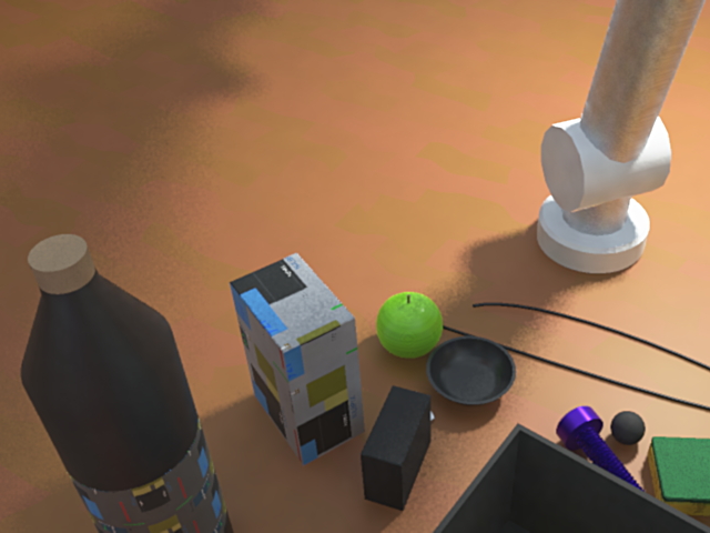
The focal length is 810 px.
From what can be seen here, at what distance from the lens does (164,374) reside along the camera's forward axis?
47.5 cm

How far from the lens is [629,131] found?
29.06 inches

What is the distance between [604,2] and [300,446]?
98.6cm

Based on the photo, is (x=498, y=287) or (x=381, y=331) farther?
(x=498, y=287)

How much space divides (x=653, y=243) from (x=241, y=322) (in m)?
0.470

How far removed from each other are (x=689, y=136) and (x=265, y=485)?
0.703m

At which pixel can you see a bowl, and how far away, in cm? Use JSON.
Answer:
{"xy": [470, 371], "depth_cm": 75.3}

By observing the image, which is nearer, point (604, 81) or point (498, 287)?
point (604, 81)

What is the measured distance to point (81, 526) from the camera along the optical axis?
2.179 feet

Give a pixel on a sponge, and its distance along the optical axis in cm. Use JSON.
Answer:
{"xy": [707, 473], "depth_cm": 63.3}

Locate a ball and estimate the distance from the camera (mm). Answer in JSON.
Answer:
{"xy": [628, 428], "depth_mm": 668}

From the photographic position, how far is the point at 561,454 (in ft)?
1.791

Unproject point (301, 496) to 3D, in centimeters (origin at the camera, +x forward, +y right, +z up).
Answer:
(67.1, -4.4, -18.9)

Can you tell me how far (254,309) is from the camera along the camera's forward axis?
0.632m

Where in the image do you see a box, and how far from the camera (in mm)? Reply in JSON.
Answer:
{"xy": [396, 448], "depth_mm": 623}

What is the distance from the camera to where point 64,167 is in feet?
3.453

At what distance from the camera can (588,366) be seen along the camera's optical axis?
2.470ft

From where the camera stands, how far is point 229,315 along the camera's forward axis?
83.3cm

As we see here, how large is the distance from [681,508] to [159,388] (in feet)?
1.367

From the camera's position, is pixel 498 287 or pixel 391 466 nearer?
pixel 391 466

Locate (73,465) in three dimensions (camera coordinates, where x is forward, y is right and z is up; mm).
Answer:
(496, -169, -120)
